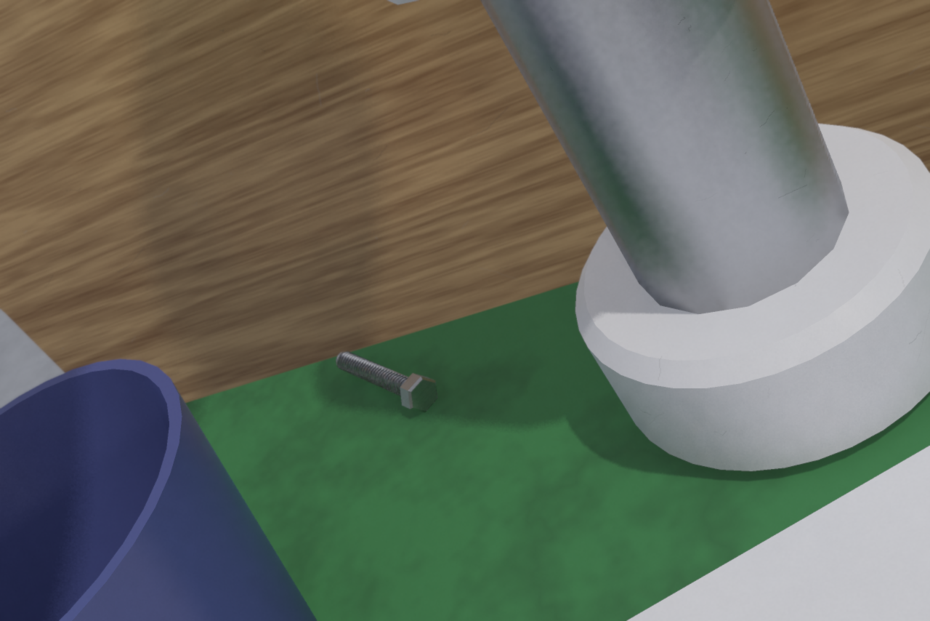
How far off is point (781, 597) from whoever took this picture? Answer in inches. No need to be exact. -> roughly 9 in
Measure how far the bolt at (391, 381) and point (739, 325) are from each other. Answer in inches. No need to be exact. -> roughly 5 in
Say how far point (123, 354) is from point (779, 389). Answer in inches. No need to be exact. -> roughly 18 in
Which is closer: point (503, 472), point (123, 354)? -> point (503, 472)
